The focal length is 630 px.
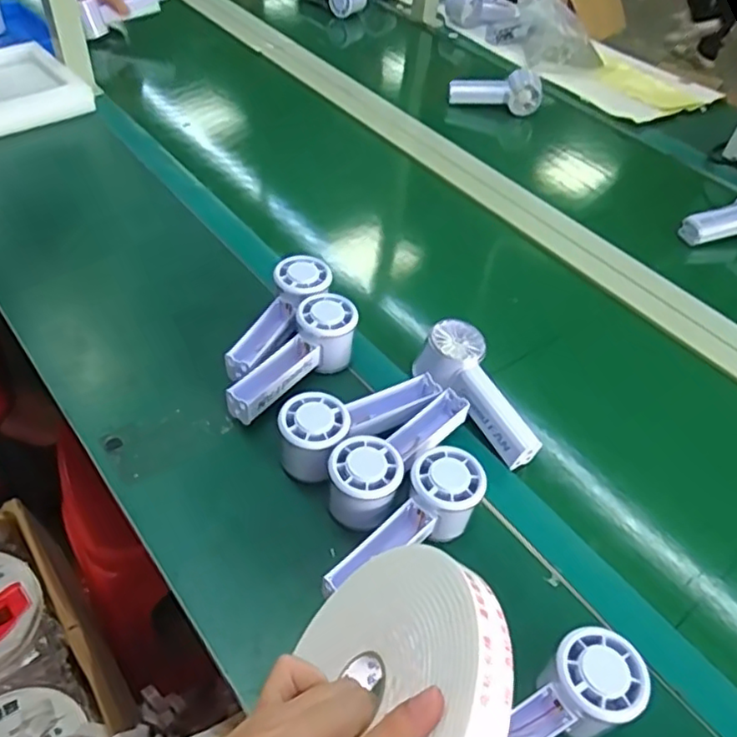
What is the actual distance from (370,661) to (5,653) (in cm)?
71.9

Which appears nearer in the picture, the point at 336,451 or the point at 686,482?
the point at 336,451

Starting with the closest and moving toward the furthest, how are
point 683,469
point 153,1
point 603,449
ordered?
1. point 153,1
2. point 683,469
3. point 603,449

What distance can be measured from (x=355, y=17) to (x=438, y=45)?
19.3 cm

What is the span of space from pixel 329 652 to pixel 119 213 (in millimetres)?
663

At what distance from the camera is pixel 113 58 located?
4.101 ft

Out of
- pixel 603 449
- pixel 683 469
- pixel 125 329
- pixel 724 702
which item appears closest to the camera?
pixel 724 702

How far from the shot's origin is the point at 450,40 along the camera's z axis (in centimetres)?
137.6

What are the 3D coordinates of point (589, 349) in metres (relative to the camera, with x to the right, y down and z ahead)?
(0.528, -0.044, 1.530)

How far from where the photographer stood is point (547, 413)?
1646 millimetres

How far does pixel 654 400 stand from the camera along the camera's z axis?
4.594 feet

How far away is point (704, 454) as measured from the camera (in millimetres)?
1327

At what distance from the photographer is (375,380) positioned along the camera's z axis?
654 mm

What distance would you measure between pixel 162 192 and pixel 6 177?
213mm

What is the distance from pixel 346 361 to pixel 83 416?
0.827 ft

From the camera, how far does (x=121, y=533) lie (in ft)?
2.599

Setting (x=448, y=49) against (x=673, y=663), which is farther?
(x=448, y=49)

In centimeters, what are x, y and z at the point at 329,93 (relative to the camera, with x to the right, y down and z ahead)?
(-7.6, -53.1, 126.3)

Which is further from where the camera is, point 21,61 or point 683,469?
point 683,469

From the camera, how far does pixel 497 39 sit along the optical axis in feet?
4.479

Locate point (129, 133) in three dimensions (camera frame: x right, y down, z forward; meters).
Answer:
(-0.349, -0.341, 0.946)

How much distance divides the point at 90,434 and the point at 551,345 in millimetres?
1258

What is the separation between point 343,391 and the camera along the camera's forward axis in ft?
2.142
